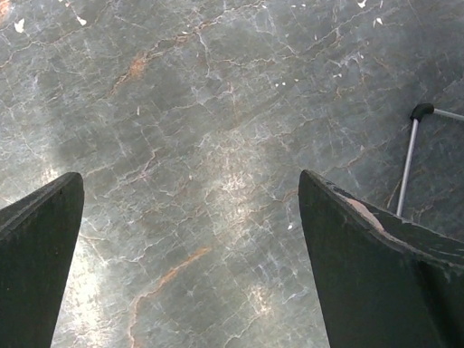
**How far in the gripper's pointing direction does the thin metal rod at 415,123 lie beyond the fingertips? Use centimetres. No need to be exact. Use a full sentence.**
The approach depth from the fingertips to the thin metal rod at 415,123 is about 18 cm.

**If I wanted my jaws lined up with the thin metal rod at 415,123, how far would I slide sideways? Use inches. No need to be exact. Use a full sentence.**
Centering the tool tip on the thin metal rod at 415,123 calls for a sideways translation of 9 in right.

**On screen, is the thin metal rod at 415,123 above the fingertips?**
Yes.

